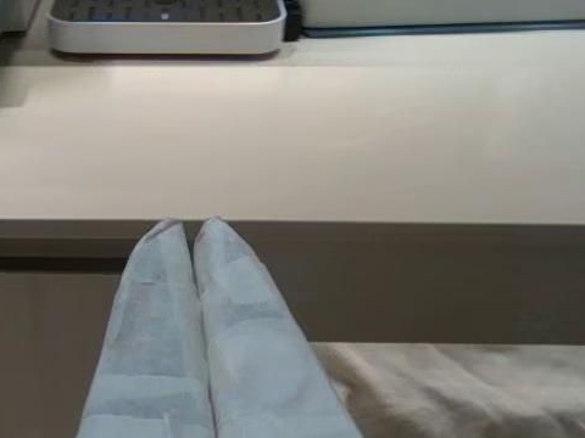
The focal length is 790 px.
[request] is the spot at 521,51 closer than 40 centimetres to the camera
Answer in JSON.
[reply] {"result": false}
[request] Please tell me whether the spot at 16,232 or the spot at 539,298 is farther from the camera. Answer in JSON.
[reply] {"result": "spot at 539,298"}
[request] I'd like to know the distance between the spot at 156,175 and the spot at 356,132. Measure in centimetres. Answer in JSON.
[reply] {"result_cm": 14.9}
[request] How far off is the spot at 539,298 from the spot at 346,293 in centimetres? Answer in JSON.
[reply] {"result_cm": 12.0}
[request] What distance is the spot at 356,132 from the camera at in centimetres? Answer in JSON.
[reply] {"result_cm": 57.4}
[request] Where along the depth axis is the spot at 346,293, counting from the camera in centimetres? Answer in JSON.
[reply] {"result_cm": 51.6}
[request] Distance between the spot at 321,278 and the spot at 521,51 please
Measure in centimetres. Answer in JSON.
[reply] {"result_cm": 31.1}
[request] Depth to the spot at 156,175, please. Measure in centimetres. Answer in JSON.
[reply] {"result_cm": 50.1}
